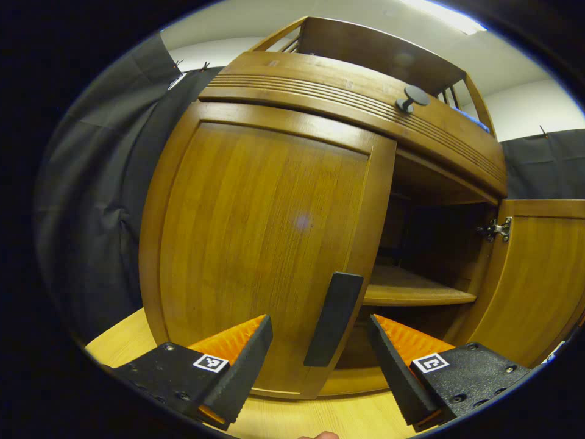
depth of the point at (376, 331)
[a] 0.05 m [b] 0.08 m [c] 0.11 m
c
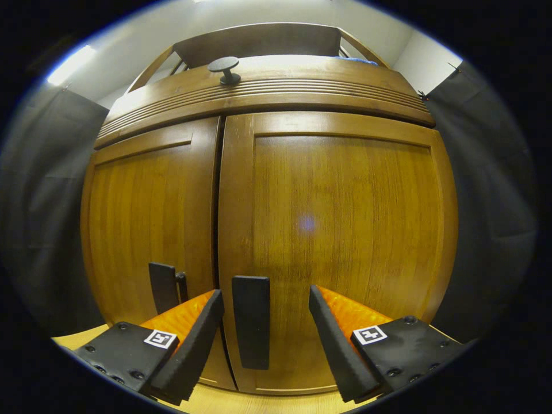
depth of the point at (127, 243)
[a] 0.18 m [b] 0.34 m
a
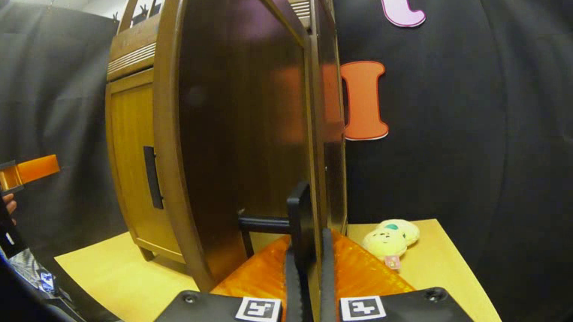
depth of the point at (418, 169)
[a] 0.81 m [b] 0.53 m
a
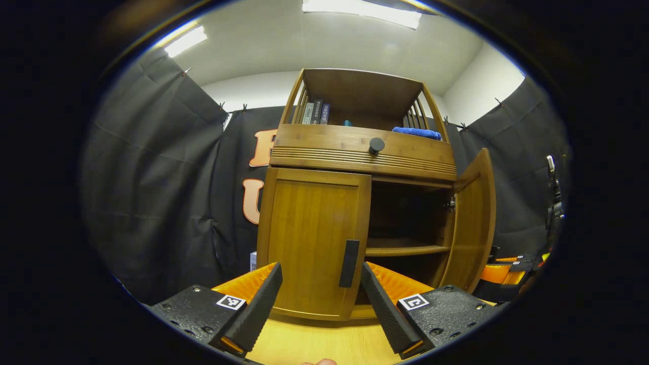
depth of the point at (400, 157)
[a] 0.18 m [b] 0.40 m
b
